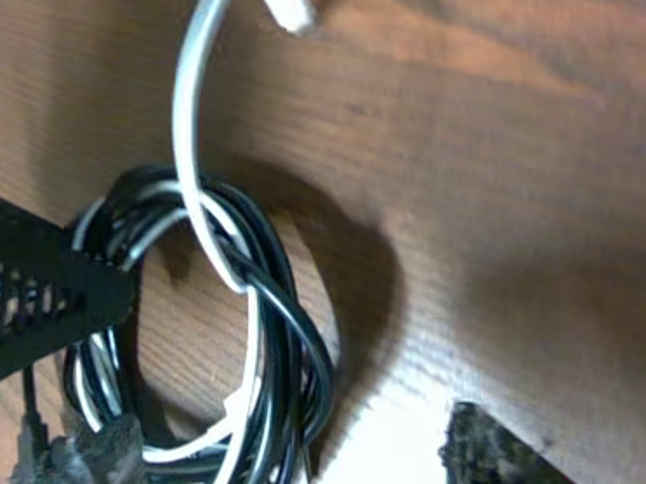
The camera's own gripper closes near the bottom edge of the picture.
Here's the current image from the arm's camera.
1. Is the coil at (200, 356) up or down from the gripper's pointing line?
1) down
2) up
1
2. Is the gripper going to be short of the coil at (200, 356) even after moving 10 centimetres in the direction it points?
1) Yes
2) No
2
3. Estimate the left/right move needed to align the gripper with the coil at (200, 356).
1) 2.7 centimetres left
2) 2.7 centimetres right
1
